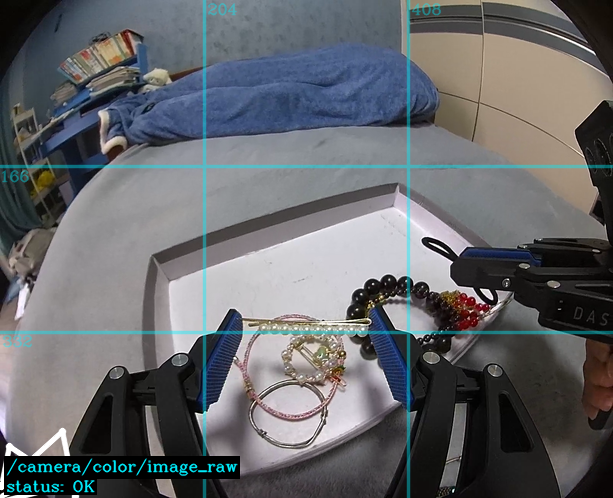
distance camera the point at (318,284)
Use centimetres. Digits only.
20.4
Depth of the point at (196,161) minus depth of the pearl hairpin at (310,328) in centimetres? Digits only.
38.3
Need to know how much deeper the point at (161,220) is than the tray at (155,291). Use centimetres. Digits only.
12.9
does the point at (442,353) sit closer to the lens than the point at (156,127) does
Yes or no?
Yes.
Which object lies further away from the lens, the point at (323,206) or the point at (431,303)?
point at (323,206)
